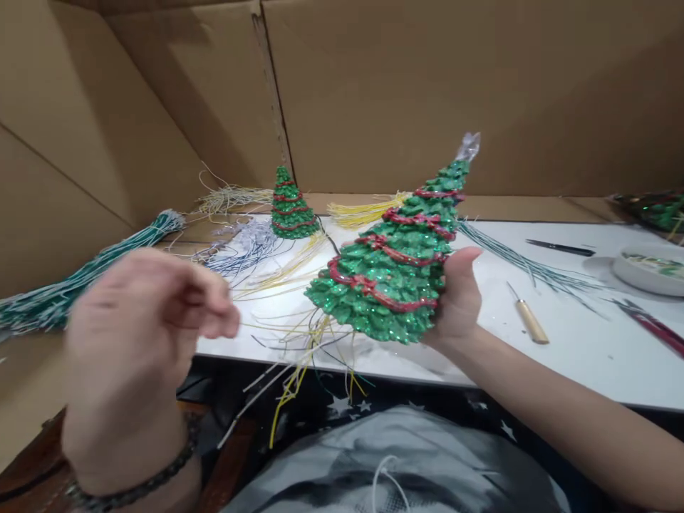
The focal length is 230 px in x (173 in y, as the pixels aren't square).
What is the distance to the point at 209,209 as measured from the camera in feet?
1.861

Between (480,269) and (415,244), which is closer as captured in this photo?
(415,244)

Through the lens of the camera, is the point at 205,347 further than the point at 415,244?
Yes

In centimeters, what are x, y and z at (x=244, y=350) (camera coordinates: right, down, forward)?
(-11.2, 14.2, 25.2)

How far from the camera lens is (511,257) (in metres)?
0.403

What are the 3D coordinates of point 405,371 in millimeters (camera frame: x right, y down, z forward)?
(66, 159, 240)

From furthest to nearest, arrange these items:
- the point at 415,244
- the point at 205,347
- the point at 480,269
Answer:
the point at 480,269 → the point at 205,347 → the point at 415,244

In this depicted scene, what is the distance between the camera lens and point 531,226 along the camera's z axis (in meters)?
0.503

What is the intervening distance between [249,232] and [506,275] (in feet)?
1.562

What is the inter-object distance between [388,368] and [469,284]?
165mm

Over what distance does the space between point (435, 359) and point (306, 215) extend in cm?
36.3

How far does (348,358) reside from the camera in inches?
9.03

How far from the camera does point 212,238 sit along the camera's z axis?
1.493 feet

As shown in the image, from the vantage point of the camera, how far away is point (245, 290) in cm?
33.2

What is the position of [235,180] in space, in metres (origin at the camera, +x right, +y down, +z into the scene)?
(-0.315, -0.299, 0.649)

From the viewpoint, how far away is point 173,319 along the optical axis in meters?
0.141

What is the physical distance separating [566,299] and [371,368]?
0.992 feet

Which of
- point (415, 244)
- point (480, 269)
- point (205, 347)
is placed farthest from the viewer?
point (480, 269)

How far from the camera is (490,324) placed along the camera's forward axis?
0.967 feet

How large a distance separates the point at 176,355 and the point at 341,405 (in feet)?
0.961

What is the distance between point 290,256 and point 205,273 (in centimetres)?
27.4

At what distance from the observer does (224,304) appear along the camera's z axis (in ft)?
0.408
